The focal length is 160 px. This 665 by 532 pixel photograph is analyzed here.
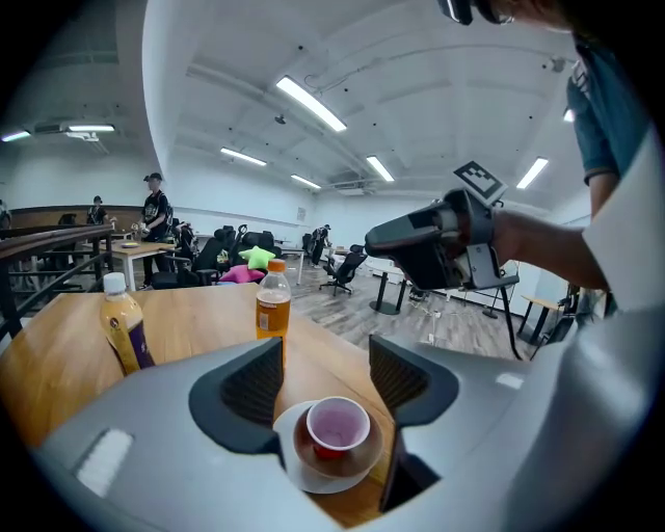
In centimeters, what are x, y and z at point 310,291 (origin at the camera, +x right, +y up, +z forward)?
(-37.0, -57.8, 306.2)

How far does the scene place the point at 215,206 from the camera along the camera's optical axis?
4179mm

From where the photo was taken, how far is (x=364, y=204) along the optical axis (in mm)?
5410

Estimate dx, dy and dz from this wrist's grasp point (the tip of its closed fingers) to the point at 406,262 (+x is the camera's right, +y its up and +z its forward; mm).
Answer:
(93, 54, 79)

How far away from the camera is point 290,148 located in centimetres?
378.5

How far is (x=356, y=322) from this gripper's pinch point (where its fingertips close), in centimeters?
216.2

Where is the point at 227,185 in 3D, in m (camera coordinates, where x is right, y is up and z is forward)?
(-3.288, 2.502, 4.223)

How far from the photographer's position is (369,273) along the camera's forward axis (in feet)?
17.364

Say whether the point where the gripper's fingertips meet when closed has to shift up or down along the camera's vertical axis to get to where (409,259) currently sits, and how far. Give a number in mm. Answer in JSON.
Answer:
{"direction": "up", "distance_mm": 58}

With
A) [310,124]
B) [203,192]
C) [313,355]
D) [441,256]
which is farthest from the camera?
[203,192]

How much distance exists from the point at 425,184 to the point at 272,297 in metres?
5.237

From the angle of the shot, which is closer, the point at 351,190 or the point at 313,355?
the point at 313,355

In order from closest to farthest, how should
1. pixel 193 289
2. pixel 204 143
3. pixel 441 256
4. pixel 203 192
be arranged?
1. pixel 441 256
2. pixel 193 289
3. pixel 204 143
4. pixel 203 192

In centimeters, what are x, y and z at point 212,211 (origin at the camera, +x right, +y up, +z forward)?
(-368.7, 162.7, 415.1)

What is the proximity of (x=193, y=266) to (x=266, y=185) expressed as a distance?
4670 mm

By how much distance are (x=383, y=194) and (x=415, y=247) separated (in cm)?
565.4

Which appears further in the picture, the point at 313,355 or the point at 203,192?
the point at 203,192

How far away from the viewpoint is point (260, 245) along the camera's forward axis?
1.633 m

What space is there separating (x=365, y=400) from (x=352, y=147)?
4.831 m

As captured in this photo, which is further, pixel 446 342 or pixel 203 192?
pixel 203 192

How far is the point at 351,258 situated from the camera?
281.3cm

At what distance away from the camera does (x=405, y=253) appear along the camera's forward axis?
185 mm

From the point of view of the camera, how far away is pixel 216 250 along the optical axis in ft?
5.066

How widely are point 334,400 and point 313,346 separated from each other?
0.245 metres

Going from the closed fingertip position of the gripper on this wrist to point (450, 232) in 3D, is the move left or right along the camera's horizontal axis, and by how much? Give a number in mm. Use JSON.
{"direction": "right", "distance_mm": 127}

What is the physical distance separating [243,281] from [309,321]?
0.947m

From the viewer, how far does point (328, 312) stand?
2.292 metres
